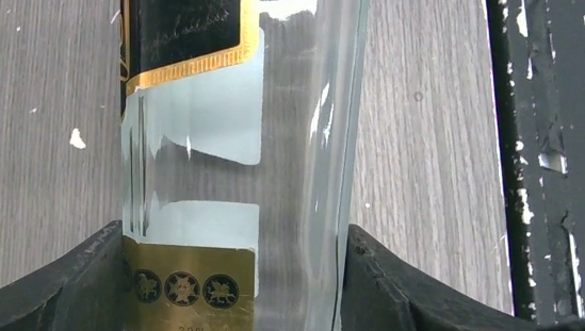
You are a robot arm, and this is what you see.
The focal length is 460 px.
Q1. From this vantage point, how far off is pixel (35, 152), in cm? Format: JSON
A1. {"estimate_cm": 20.5}

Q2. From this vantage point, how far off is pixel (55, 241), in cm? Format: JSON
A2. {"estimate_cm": 19.7}

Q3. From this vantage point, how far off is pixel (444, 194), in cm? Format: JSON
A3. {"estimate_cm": 20.7}

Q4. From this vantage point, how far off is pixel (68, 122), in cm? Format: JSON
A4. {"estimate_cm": 20.8}

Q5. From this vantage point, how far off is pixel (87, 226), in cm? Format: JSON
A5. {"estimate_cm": 19.9}

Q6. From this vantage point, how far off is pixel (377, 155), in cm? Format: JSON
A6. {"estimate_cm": 20.9}

